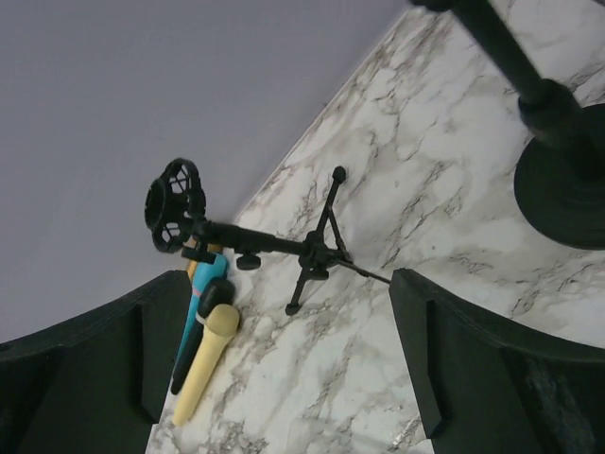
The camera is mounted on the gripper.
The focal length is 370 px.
Question: distance left right from fingers to the tripod at <317, 250>, in inches?
Answer: right: 0.8 inches

Question: How far apart sideways are the gripper tips and the tall stand at <562, 189>, and in what direction?
[a] left: 8.0 inches
[b] right: 8.0 inches
Answer: [b] right: 8.0 inches

Question: Along the line the hand is pointing, how far ahead of the fingertips does the tripod at <317, 250> lie?
[a] 10.9 inches
[b] 5.9 inches
[c] 20.3 inches
Answer: [b] 5.9 inches

Question: If the hand keeps moving straight where it points, how far until the fingertips are level with the tall stand at <562, 189>?
[a] 4.8 inches
[b] 2.5 inches
Answer: [a] 4.8 inches

